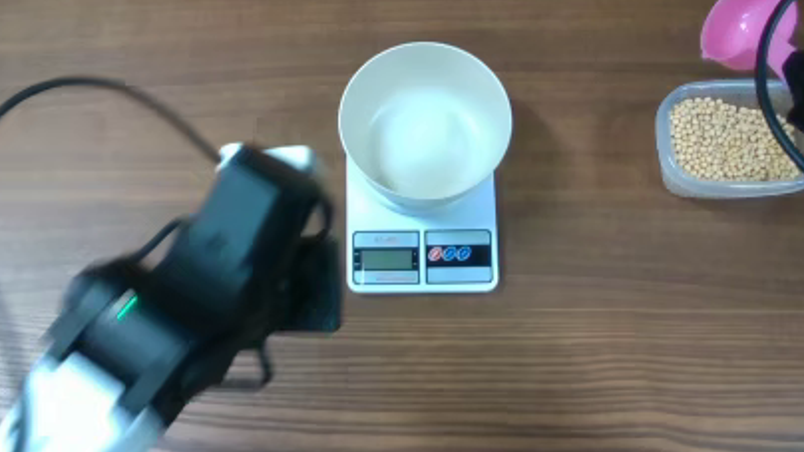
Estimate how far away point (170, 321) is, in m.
0.460
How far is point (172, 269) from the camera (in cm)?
51.6
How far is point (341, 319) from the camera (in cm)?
62.7
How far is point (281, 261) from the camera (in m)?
0.536
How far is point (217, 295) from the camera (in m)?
0.510
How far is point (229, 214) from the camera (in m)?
0.502
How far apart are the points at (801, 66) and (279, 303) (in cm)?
40.1
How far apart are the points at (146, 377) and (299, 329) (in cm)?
19.3
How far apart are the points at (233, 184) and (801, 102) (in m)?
0.362
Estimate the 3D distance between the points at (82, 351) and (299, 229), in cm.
14.3
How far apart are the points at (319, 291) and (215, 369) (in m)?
0.147
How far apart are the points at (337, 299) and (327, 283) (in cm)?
1.3
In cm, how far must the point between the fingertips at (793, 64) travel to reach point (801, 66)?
1.5
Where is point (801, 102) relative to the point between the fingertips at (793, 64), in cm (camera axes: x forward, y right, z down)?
-7.6, -3.0, 4.0
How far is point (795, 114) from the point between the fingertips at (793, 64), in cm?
9.5
